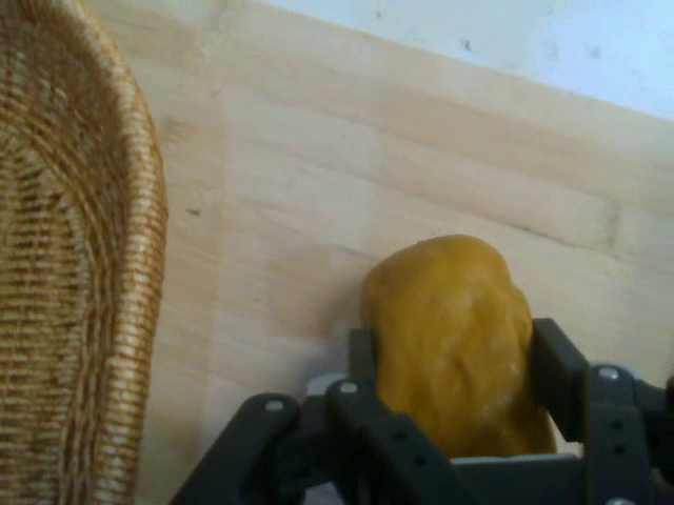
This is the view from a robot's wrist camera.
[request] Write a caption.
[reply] A black gripper holds a lumpy yellow-orange object over a wooden surface beside a woven basket.
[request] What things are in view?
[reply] woven basket, yellow-orange object, black gripper, wooden surface
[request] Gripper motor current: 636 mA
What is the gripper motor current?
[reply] 636 mA
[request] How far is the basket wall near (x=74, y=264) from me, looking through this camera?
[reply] Approximately 25.1 centimetres
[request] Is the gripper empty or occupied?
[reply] occupied, around a yellow object
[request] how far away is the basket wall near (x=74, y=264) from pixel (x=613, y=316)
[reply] Approximately 21.2 centimetres
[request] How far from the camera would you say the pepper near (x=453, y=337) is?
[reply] Approximately 17.0 centimetres
